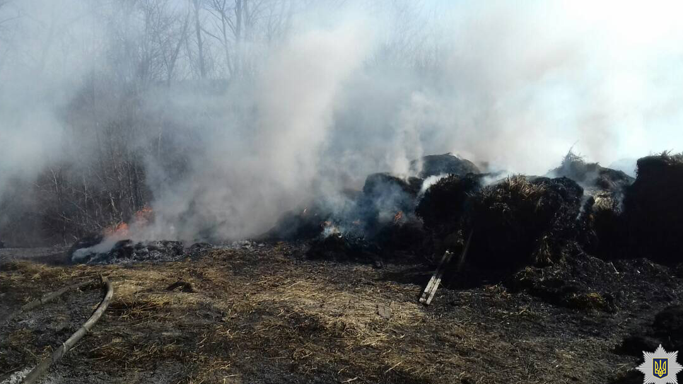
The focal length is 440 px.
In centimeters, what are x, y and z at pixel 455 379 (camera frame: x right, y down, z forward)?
(110, 181, 422)

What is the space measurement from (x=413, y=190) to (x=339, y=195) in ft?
7.17

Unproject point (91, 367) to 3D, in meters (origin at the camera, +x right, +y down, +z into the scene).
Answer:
(-2.44, 1.71, 4.20)

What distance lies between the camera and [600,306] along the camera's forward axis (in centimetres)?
639

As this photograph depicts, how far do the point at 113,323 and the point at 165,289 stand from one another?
1575 mm

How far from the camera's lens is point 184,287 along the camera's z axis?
6.88 meters

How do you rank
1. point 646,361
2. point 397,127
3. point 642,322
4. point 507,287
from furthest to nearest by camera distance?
point 397,127, point 507,287, point 642,322, point 646,361

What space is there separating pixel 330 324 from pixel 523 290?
3.49 metres

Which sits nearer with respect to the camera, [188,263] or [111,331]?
[111,331]

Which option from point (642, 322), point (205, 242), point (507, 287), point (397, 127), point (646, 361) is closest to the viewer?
point (646, 361)

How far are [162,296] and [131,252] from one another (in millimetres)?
3786

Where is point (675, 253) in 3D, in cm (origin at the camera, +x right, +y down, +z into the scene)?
(643, 119, 858)

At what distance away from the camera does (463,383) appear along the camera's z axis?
13.6 ft

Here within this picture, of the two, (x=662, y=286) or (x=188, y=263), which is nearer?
(x=662, y=286)

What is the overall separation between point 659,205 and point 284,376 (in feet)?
27.8

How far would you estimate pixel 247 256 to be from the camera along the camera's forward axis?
9.59 metres

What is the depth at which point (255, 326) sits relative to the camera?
5369mm

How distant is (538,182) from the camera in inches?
342

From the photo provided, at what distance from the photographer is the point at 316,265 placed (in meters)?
9.01

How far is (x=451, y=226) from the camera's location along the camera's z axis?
396 inches

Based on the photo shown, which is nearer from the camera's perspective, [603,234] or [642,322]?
[642,322]

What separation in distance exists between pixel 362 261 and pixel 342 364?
4.86 metres

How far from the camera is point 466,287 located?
737 cm
